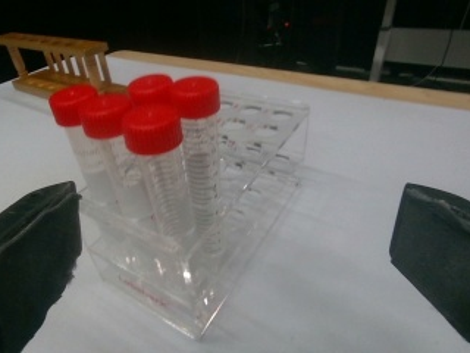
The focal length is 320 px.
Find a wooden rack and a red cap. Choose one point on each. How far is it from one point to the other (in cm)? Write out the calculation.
Wooden rack: at (74, 52), depth ≈ 38.7 cm
Red cap: at (152, 122), depth ≈ 11.3 cm
Gap across the image ≈ 19.1 cm
Depth gap = 38.7 - 11.3 = 27.4 cm
Total distance = √(gap across the image² + depth gap²) = √(19.1² + 27.4²) = 33.4 cm
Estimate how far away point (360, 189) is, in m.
0.257
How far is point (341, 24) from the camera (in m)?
1.486
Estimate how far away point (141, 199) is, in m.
0.150
